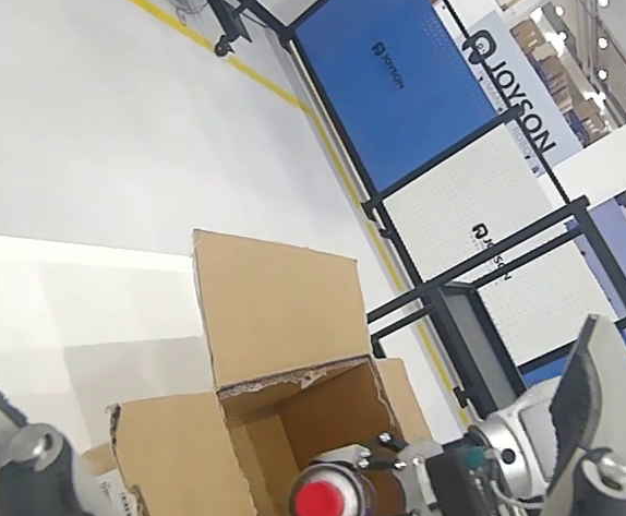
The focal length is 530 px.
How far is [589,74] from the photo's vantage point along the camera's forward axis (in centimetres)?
529.8

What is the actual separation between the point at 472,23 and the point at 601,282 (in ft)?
6.821

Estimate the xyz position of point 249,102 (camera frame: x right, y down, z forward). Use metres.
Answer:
(-0.348, -0.850, 2.942)

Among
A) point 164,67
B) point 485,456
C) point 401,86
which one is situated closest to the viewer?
point 485,456

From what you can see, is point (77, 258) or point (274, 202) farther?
point (274, 202)

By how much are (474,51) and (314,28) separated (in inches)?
48.94

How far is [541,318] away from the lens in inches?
119.97

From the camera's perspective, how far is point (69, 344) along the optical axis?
0.487 meters

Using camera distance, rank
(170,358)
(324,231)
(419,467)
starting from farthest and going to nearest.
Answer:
(324,231) > (170,358) > (419,467)

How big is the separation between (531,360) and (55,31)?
2877 millimetres

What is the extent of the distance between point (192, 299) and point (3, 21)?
58.27 inches

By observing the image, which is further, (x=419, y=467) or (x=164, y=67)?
(x=164, y=67)

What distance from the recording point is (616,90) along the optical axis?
523.4 cm

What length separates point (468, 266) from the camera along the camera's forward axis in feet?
3.646

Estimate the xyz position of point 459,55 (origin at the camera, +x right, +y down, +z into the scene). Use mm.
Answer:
(937, -1292, 3388)

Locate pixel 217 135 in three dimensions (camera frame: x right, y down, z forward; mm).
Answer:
(-434, -554, 2446)

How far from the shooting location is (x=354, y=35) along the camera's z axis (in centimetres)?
378.0

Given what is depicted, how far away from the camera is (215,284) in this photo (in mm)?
401

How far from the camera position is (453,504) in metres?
0.356

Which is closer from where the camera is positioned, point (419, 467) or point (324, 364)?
point (419, 467)

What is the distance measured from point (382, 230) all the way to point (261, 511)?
3083 millimetres

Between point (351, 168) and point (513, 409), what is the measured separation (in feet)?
11.026

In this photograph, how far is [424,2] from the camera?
3.536 metres
